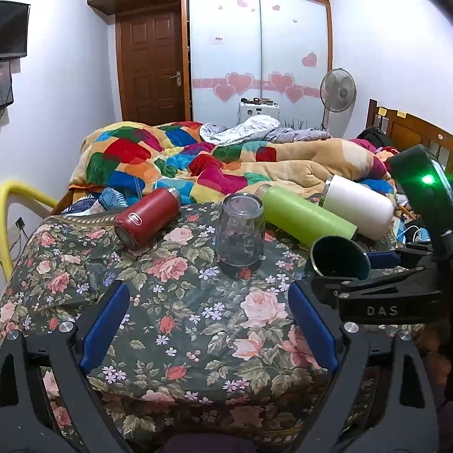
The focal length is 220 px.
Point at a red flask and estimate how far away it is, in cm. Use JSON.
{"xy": [141, 221], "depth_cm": 31.1}
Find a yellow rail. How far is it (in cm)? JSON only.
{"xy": [29, 191], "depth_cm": 95.0}
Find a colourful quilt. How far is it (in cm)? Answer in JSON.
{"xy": [133, 158], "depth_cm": 68.8}
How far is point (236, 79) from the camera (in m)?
1.75
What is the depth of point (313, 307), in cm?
8.4
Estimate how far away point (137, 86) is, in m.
2.20
